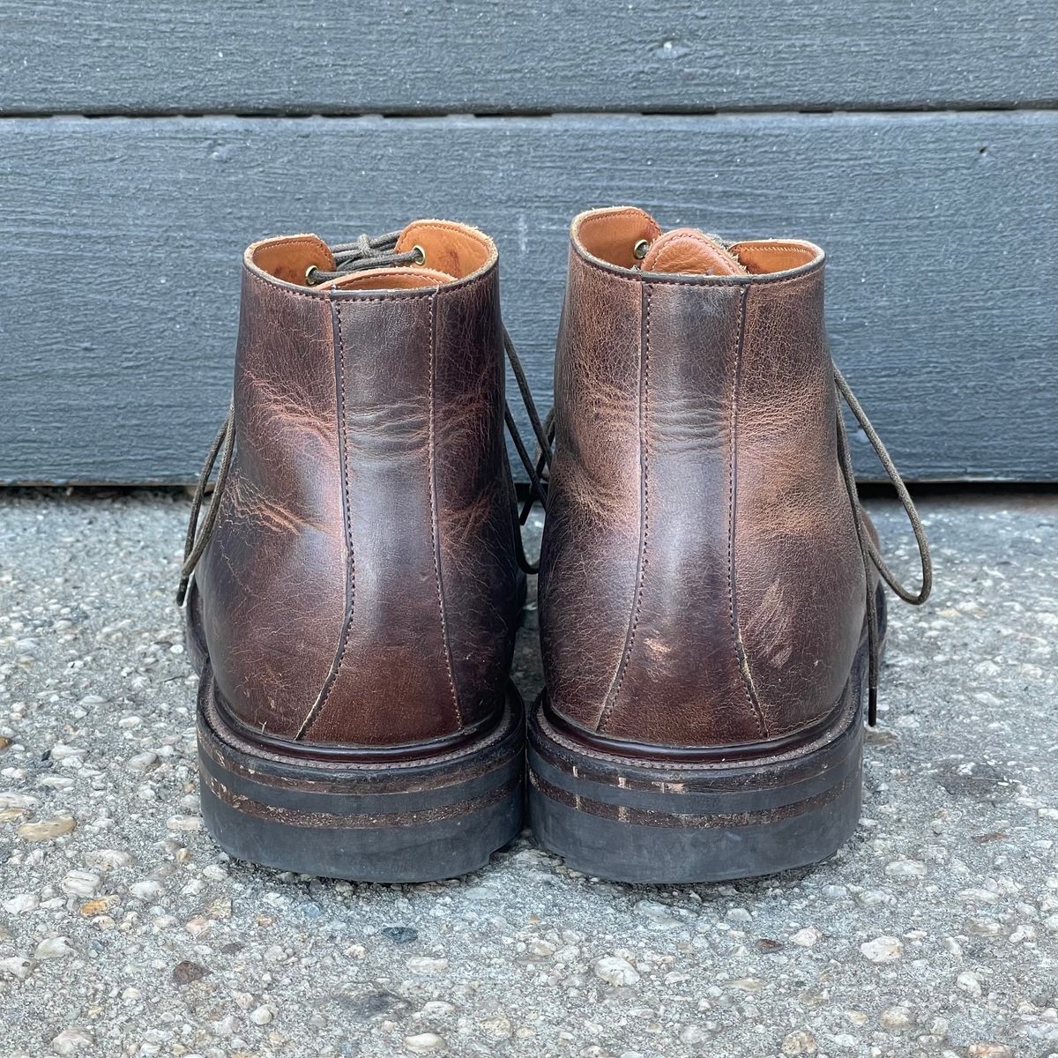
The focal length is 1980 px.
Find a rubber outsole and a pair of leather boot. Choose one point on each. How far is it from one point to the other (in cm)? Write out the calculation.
Rubber outsole: at (696, 803), depth ≈ 46.7 cm
Pair of leather boot: at (624, 588), depth ≈ 46.7 cm
Offset across the image ≈ 5.3 cm
Depth offset = 46.7 - 46.7 = 0.0 cm
Total distance = sqrt(offset across the image^2 + depth offset^2) = sqrt(5.3^2 + 0.0^2) = 5.3 cm
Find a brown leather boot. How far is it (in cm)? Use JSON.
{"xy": [698, 562], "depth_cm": 46.2}
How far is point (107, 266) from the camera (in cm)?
69.0
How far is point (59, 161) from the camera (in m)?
0.674
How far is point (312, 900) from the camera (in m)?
0.484
